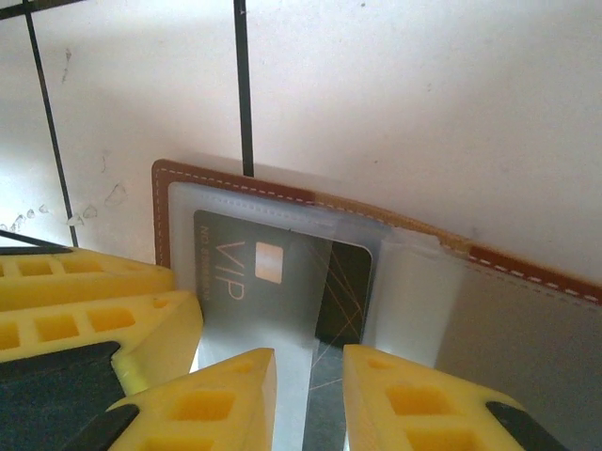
(1) Which is the closer of the two, the spot at pixel 420,84 or the spot at pixel 118,260?
a) the spot at pixel 118,260
b) the spot at pixel 420,84
Solution: b)
(2) Does the dark credit card near 282,282 appear closer to the camera than the spot at pixel 476,428 in this picture?
a) No
b) Yes
Solution: a)
(3) Could you figure out which of the spot at pixel 181,187 and the spot at pixel 588,185 is farther away?
a) the spot at pixel 588,185
b) the spot at pixel 181,187
Solution: b)
(4) What's the depth to the spot at pixel 411,257?
a) 0.091 meters
b) 0.049 meters
Solution: a)
(5) How far does the spot at pixel 402,241 lie from the point of view of this shot?
a) 0.304 meters
b) 0.050 meters
c) 0.167 meters
d) 0.092 meters
Solution: d)
